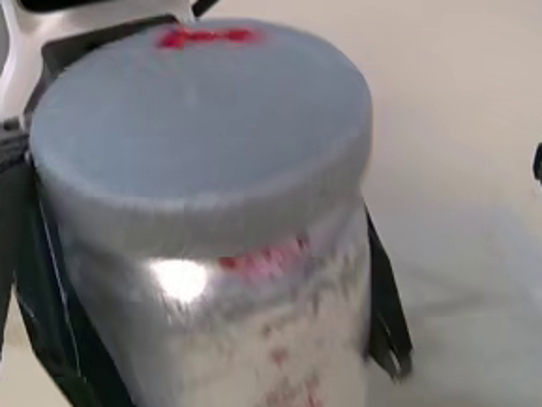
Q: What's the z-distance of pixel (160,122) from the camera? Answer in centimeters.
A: 10.0
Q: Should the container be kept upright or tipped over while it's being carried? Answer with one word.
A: Upright
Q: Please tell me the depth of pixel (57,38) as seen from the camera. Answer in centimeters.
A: 17.4
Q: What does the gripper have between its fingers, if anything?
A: A silvery container with a grey lid
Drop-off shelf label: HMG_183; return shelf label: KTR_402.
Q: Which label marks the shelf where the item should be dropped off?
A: It should be dropped off at the shelf labelled HMG_183.
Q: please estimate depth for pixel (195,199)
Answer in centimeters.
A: 9.0
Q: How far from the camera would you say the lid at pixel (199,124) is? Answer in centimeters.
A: 9.9
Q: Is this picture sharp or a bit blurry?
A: It's rather blurry, with soft edges and smeared red markings.
